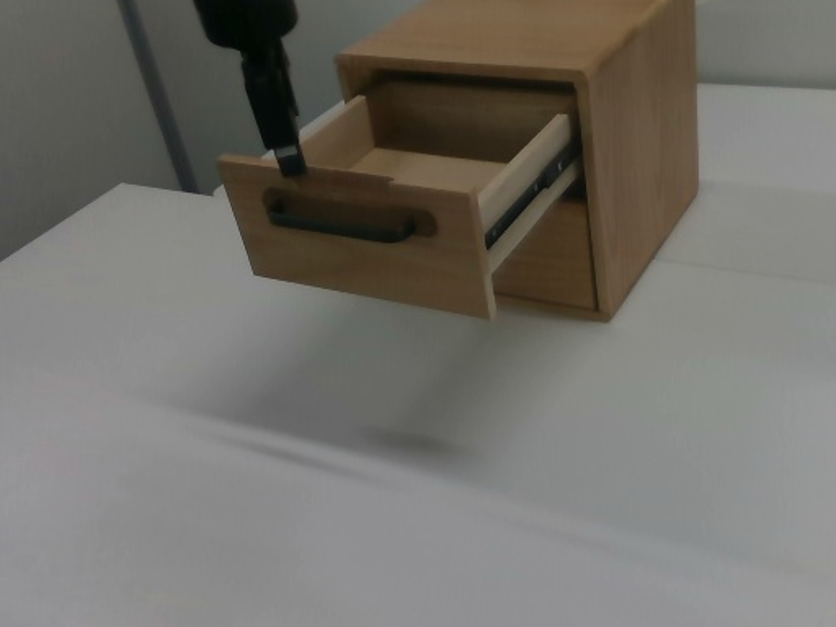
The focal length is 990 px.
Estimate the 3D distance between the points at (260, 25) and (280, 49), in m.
0.064
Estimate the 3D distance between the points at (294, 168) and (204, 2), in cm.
15.0
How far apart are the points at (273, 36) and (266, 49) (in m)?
0.011
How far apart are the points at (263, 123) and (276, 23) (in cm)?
7.7
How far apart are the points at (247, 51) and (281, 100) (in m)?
0.047
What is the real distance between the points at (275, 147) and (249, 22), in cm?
9.8
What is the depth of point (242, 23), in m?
0.750
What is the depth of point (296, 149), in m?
0.820
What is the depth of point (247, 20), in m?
0.748
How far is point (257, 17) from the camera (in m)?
0.750
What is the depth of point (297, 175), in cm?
83.7
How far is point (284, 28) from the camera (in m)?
0.770
